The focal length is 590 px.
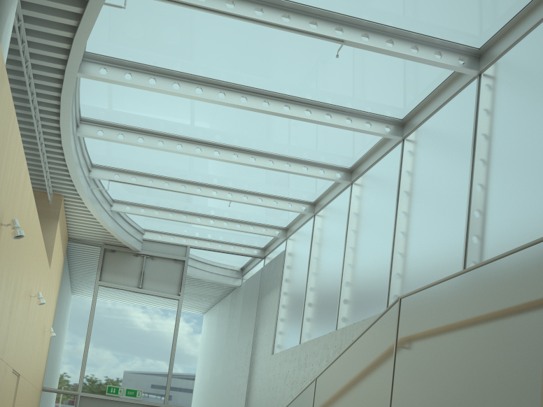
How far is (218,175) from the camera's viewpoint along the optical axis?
36.7 feet

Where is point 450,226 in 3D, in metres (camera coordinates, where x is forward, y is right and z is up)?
(7.18, 2.07, -0.28)

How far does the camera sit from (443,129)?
8.01m

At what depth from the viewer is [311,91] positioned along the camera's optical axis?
8.48m

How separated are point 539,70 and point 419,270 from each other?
244 centimetres

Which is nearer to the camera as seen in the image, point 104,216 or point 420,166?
point 420,166

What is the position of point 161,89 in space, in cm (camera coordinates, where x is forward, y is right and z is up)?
(816, -140, 139)

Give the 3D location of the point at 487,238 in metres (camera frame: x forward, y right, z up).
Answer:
(6.41, 2.24, -0.38)

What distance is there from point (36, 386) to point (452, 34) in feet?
30.2

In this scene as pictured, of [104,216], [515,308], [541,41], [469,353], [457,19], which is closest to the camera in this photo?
[515,308]

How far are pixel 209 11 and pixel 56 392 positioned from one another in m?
9.32

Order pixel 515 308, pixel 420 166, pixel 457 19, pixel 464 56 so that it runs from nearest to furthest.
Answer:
1. pixel 515 308
2. pixel 457 19
3. pixel 464 56
4. pixel 420 166

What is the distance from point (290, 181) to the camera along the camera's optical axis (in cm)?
1127

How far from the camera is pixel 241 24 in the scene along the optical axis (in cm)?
730

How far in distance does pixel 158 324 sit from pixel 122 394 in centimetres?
186

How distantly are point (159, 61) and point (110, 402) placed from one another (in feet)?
26.7

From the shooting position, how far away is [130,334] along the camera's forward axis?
13.5 meters

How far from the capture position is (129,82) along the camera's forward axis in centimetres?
809

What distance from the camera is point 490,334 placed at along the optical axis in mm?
3355

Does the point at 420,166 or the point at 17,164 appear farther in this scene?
the point at 420,166

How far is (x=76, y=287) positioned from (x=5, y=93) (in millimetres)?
9105

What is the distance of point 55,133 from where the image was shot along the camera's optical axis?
887 cm

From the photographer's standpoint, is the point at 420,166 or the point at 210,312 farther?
the point at 210,312
